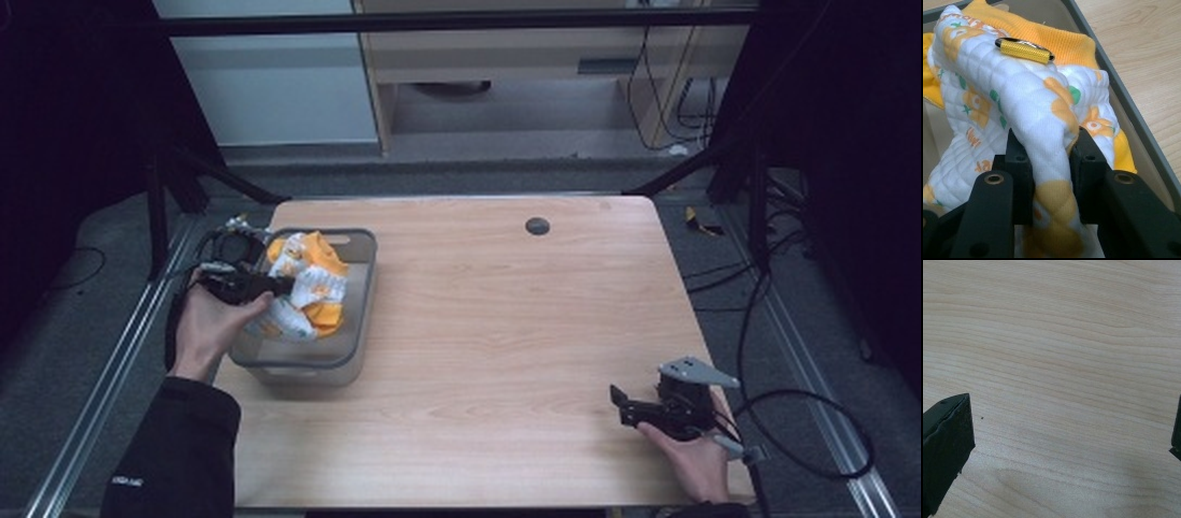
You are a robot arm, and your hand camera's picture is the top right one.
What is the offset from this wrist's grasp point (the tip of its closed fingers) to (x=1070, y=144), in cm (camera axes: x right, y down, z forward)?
(1.2, -0.2, -2.4)

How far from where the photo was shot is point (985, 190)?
6.5cm

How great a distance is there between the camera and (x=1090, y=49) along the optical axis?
15.1cm

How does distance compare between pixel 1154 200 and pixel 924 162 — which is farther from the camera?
pixel 924 162

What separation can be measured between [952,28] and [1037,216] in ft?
0.331

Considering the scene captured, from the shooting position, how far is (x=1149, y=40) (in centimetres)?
33.5

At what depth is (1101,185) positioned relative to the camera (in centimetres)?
8.0

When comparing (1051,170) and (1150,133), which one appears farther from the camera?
(1150,133)

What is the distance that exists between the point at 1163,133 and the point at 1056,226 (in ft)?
0.827

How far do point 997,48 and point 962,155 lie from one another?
0.066 m

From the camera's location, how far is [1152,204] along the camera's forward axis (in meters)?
0.064

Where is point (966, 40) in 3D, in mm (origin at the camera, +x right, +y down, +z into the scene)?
(-40, -41, 104)

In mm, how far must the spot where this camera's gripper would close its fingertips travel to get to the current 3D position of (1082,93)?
38

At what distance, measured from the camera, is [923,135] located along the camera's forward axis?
228mm

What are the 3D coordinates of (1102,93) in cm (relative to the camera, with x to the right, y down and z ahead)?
(3.3, -2.4, 15.8)

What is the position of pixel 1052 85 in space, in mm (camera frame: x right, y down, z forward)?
(0, -18, 96)

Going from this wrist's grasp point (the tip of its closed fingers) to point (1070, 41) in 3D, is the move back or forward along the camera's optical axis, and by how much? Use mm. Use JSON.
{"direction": "forward", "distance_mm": 32}

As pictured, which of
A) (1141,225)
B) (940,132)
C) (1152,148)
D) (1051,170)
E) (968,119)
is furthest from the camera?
(940,132)

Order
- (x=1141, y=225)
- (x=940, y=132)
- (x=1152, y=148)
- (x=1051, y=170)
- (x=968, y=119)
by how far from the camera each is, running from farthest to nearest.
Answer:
(x=940, y=132)
(x=1152, y=148)
(x=968, y=119)
(x=1051, y=170)
(x=1141, y=225)

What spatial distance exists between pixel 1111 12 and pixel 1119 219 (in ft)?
1.130

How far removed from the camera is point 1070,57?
0.150 meters

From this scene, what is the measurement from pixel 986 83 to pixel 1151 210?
0.236ft

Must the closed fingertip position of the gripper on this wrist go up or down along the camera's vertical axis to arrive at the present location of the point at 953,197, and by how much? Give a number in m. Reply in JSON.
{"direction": "down", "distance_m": 0.029}

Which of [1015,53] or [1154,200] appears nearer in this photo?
[1154,200]

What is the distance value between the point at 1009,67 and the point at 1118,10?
313 mm

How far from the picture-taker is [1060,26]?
259 millimetres

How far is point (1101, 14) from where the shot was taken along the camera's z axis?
0.341m
